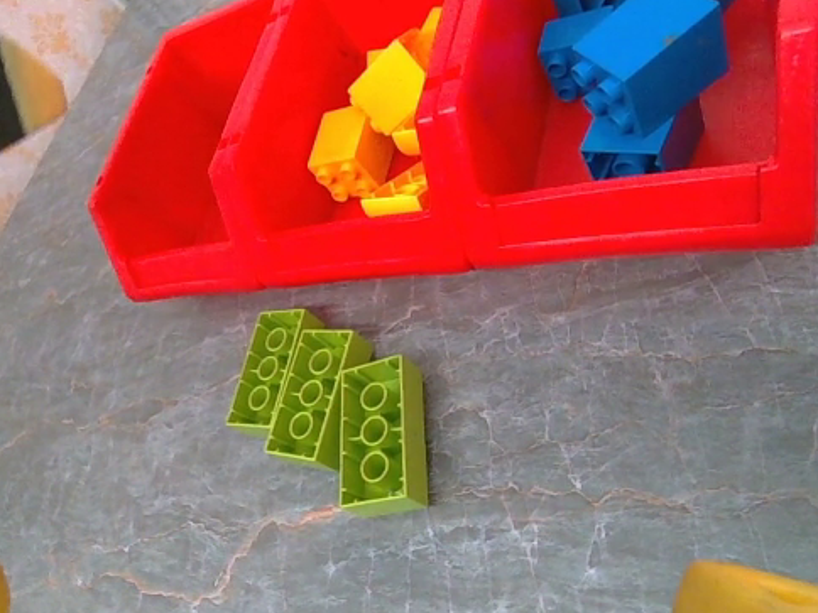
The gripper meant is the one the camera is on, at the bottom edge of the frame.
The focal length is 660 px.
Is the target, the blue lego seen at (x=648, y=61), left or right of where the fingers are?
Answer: I'm going with right.
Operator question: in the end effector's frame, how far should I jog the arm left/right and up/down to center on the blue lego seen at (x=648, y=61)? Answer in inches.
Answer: Shift 4.2 inches right and 2.4 inches up.
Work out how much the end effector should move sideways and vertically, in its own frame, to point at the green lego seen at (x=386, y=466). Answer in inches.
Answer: It's 0.7 inches right and 3.6 inches down.
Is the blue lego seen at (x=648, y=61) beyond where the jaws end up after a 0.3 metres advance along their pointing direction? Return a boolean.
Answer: false
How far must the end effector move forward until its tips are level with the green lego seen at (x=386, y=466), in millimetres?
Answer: About 152 millimetres.
